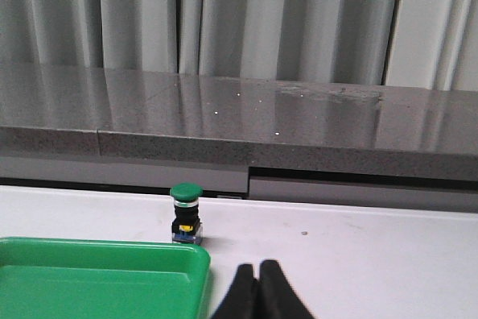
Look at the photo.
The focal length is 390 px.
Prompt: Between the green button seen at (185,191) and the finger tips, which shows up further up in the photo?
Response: the green button seen at (185,191)

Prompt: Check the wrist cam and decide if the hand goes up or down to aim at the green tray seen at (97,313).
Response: down

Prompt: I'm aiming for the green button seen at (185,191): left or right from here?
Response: left

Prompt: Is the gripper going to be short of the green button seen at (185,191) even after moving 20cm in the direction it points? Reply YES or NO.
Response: YES

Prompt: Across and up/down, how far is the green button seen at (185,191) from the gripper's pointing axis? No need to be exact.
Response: 9cm to the left / 10cm down

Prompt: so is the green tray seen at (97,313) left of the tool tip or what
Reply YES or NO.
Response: YES

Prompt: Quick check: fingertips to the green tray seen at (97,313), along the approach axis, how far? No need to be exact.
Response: 22cm

